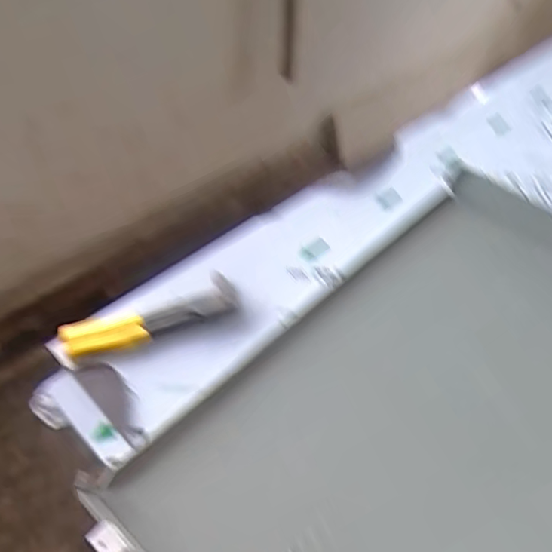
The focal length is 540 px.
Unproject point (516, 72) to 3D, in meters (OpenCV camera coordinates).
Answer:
(0.577, -0.490, 1.287)

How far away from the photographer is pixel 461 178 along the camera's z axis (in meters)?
0.96

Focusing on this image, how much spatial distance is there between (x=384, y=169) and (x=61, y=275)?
1.08 meters

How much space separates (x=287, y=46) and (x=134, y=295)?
1292mm

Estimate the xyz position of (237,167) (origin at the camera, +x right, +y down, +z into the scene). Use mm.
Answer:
(-151, -420, 2078)

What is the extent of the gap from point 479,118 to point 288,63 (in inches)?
35.35

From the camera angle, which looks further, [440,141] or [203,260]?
[440,141]

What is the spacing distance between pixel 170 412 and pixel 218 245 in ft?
0.95

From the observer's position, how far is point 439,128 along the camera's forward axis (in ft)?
3.62

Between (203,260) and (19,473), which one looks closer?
(203,260)

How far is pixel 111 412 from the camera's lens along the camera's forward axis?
2.368 feet

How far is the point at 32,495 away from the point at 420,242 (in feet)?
3.87

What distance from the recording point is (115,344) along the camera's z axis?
0.72 meters

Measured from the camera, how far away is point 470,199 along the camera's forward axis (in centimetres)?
90.7

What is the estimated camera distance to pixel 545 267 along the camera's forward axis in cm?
88.5

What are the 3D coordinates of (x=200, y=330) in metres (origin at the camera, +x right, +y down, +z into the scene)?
(-0.107, 0.077, 0.757)

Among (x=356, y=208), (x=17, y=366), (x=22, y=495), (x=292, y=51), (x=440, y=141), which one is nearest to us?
(x=356, y=208)

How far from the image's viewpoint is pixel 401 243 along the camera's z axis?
0.87 meters

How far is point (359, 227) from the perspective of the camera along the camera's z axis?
931mm

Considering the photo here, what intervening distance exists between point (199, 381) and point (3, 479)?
1027mm

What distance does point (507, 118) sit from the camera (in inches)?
44.92

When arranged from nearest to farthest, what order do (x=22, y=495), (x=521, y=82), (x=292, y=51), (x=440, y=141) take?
1. (x=440, y=141)
2. (x=521, y=82)
3. (x=22, y=495)
4. (x=292, y=51)
